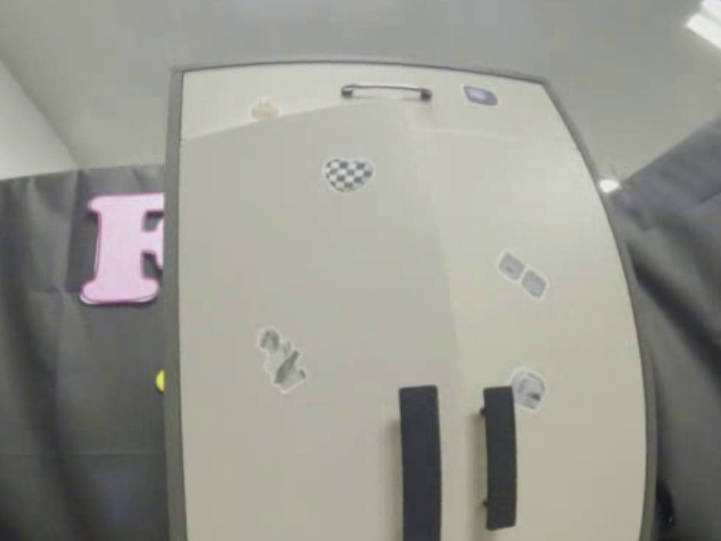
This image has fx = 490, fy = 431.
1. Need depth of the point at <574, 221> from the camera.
609 mm
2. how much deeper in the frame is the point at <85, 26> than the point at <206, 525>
1151 mm
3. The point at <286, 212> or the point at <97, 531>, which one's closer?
the point at <286, 212>
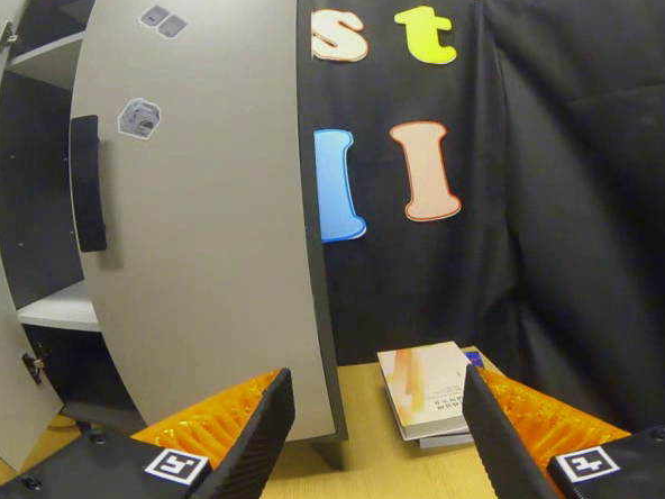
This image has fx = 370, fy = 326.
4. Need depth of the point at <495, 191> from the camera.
980 mm
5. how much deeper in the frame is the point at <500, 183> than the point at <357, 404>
241 mm
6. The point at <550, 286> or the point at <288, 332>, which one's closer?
the point at <288, 332>
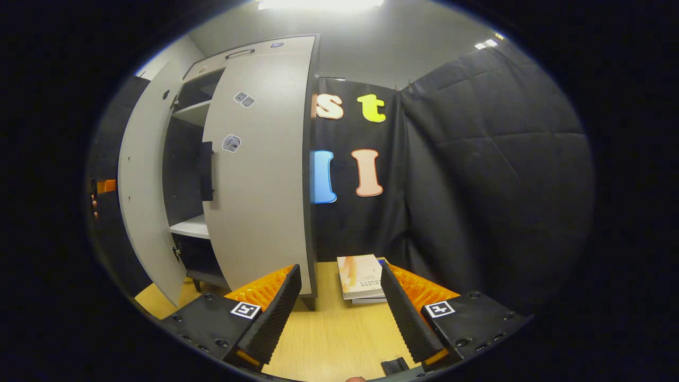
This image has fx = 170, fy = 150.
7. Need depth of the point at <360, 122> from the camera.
971 mm
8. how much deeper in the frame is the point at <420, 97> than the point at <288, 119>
466 mm
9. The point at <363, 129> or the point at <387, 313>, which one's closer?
the point at <387, 313>
